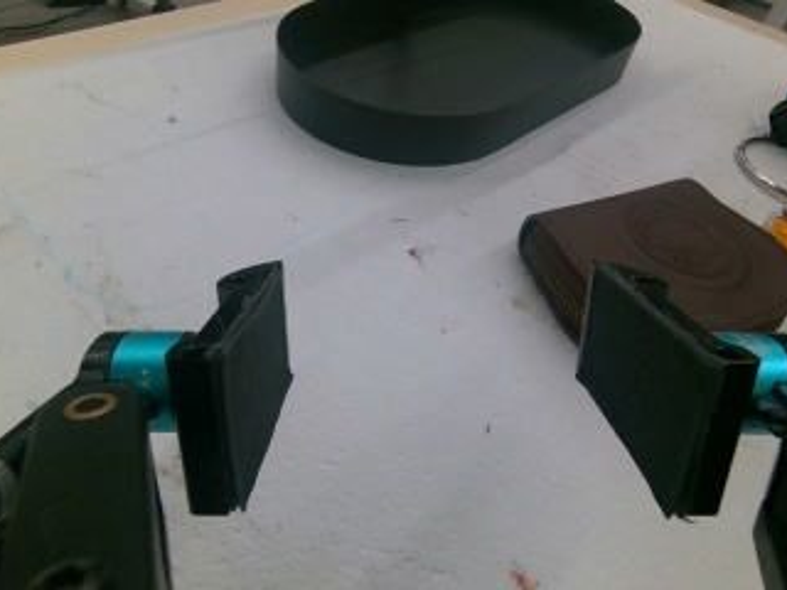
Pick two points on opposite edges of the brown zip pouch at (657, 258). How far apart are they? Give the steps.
True span ~ 11.4 cm
Opposite edges: (528, 265), (786, 252)
Span in pixels = sqrt((786 - 528)**2 + (265 - 252)**2) = 258 px
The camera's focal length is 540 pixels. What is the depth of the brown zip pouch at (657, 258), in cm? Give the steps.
Distance from the camera = focal length * true span / span in pixels = 540 * 11.4 / 258 = 23.9 cm
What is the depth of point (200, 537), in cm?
15.1
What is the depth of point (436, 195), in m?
0.272
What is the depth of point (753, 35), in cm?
50.2
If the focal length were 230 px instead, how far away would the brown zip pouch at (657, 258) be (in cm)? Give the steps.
Distance from the camera = focal length * true span / span in pixels = 230 * 11.4 / 258 = 10.2 cm
